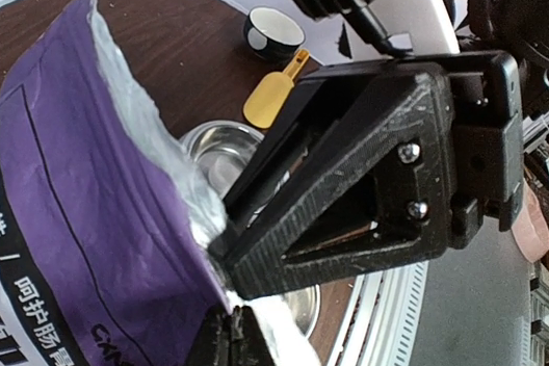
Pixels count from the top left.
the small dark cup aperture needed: 4.1 inches.
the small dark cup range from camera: 24.1 inches.
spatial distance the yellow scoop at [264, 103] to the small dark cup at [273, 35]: 6.1 inches.
